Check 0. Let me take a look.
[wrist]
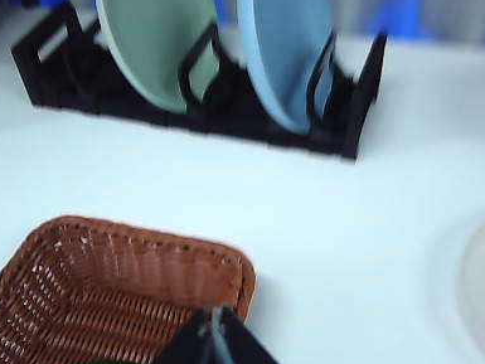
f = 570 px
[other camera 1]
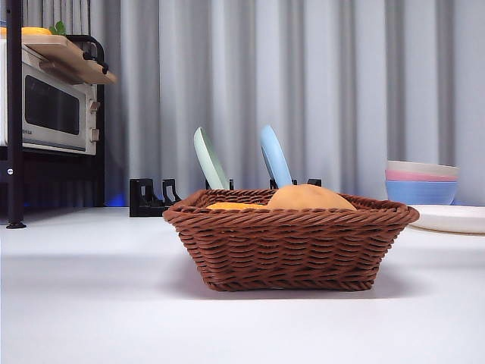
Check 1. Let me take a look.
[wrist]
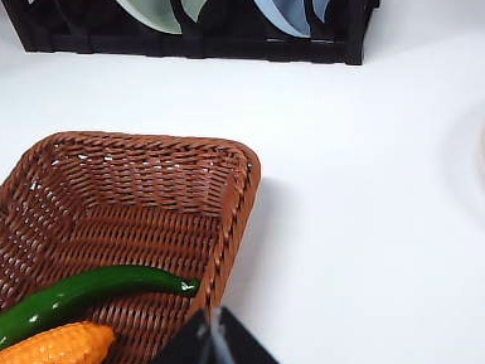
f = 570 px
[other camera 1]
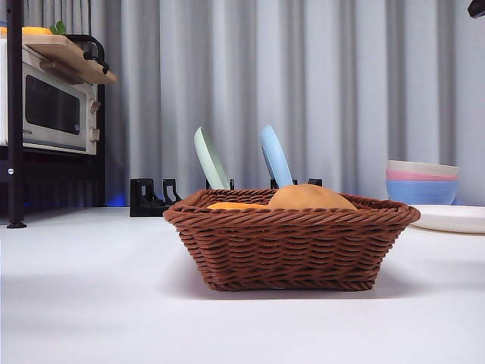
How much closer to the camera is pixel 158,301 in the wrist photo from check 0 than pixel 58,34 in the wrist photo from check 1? 20.5 centimeters.
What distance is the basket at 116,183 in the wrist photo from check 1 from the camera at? Around 45.7 centimeters.
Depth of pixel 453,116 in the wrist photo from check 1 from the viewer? Around 50.7 centimeters.
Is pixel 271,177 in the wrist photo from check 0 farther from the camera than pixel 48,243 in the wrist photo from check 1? Yes.
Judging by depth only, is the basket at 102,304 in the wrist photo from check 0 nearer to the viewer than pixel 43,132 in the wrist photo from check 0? Yes.
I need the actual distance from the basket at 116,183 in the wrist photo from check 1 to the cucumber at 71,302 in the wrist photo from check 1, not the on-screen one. Around 12.0 centimeters.
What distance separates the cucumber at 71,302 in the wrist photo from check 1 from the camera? Around 36.7 centimeters.
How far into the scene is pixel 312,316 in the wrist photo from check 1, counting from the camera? Around 38.2 centimeters.
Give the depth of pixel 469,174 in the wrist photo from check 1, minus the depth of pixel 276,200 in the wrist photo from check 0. -11.3 centimeters.
